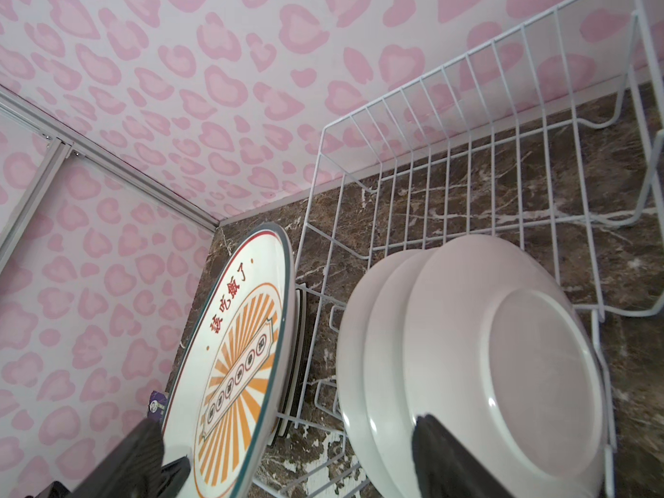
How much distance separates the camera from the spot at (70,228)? 63.2 centimetres
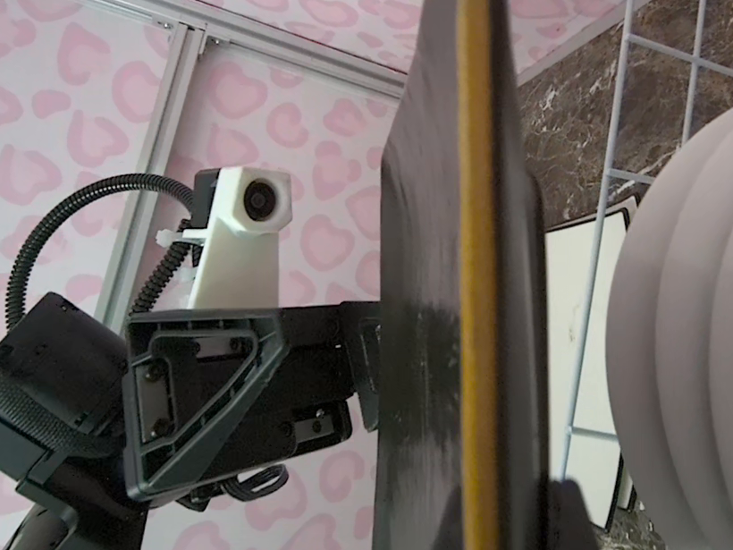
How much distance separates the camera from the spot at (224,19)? 79.6 centimetres
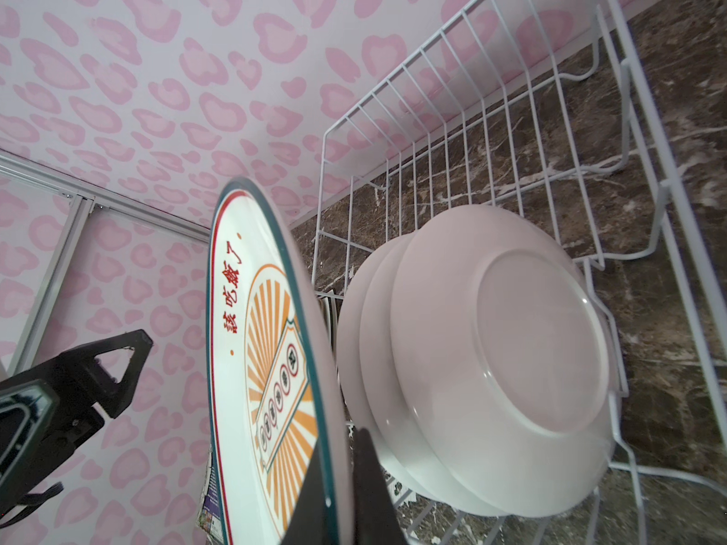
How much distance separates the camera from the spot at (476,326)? 18.6 centimetres
